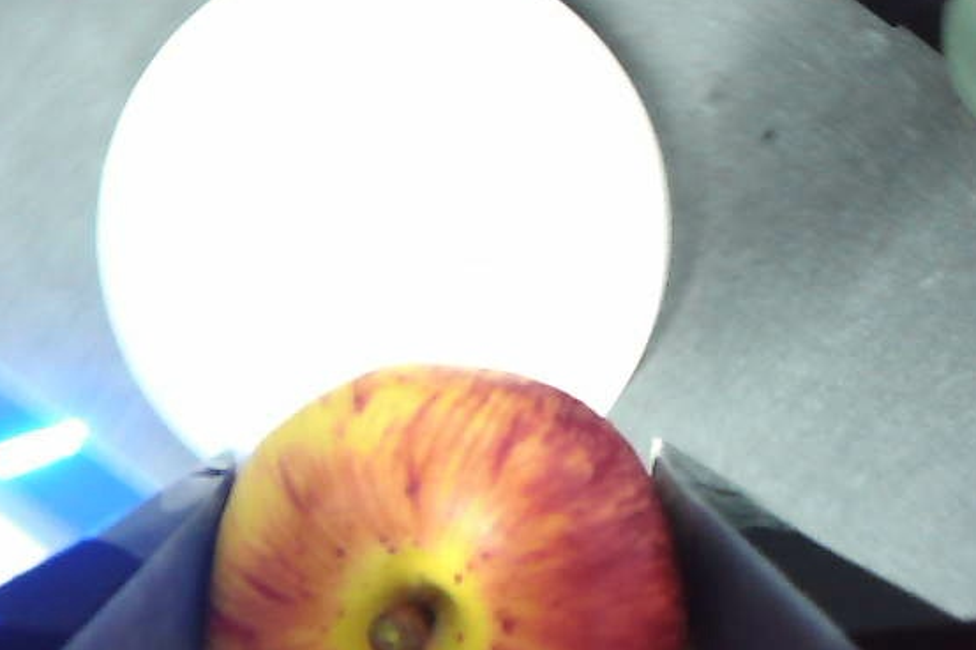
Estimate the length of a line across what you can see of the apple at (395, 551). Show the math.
Actual span: about 5.5 cm
Endpoints: (216, 551), (669, 551)
Span in the image = 669 - 216 = 453 px
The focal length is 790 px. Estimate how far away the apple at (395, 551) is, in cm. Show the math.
Distance from the camera = focal length * actual span / span in the image = 790 * 5.5 / 453 = 9.6 cm
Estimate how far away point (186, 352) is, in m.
0.302
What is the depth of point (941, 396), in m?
0.296
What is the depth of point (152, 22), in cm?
30.2
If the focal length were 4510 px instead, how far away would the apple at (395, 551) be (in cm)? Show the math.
Distance from the camera = focal length * actual span / span in the image = 4510 * 5.5 / 453 = 54.8 cm
